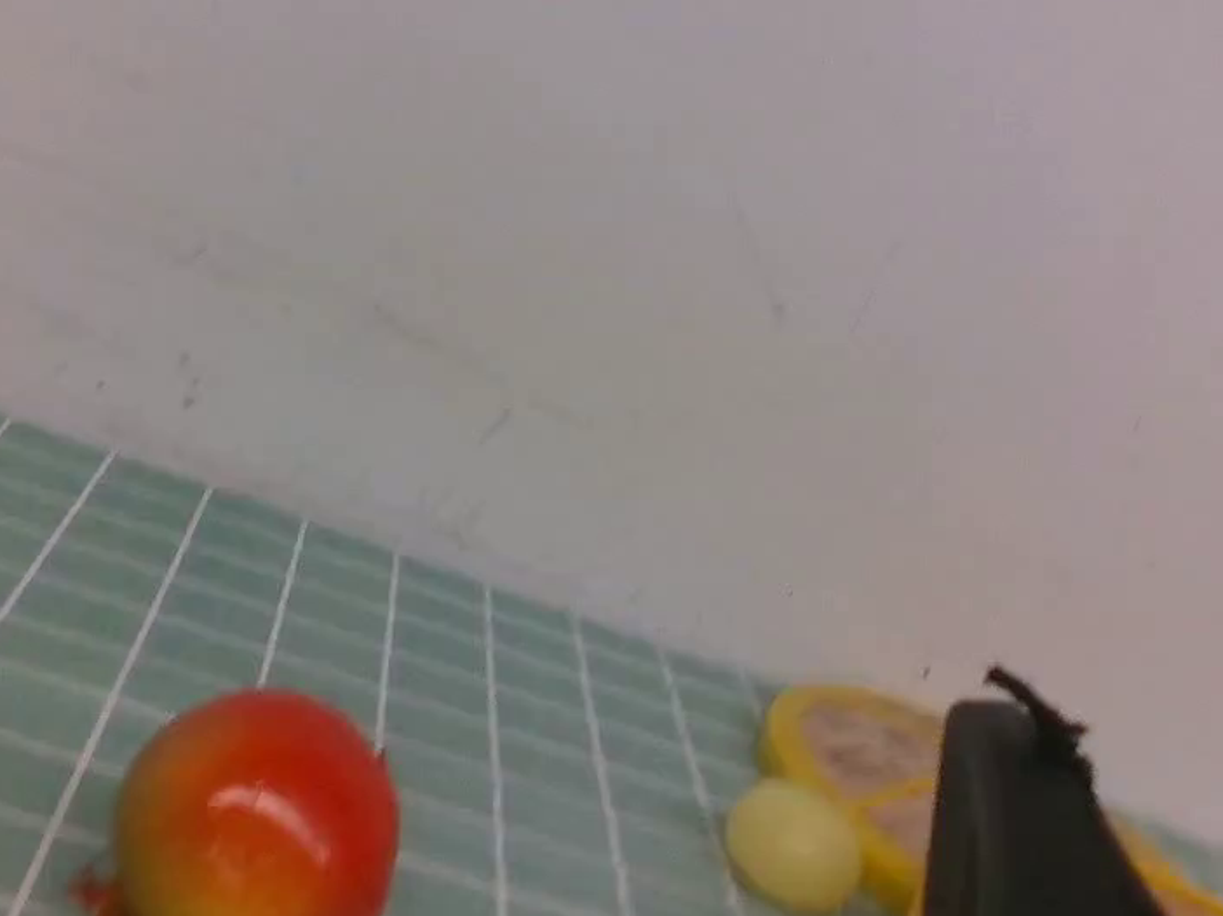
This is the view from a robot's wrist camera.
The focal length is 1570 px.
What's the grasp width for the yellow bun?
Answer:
Somewhere near 5.3 cm.
